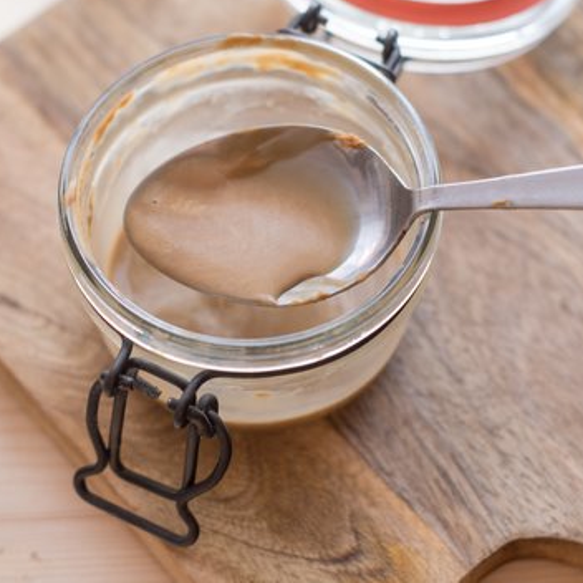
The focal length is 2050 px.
[request] Distance between the metal wire clasp seen at (183, 419) and the red rubber gasket seen at (381, 0) please
[reply] Around 13.2 cm, point to point.
[request] Does the metal wire clasp seen at (183, 419) appear deeper in the image than the red rubber gasket?
[reply] No
[request] The glass jar rim seen at (240, 348) from the glass jar seen at (338, 65), distance?
[reply] 8.2 cm
[request] closer one? the glass jar rim seen at (240, 348) / the spot at pixel (544, 226)
[reply] I'd say the glass jar rim seen at (240, 348).
[request] What's the spatial distance between the spot at pixel (45, 53) and the spot at pixel (239, 189)?
[reply] approx 9.6 cm
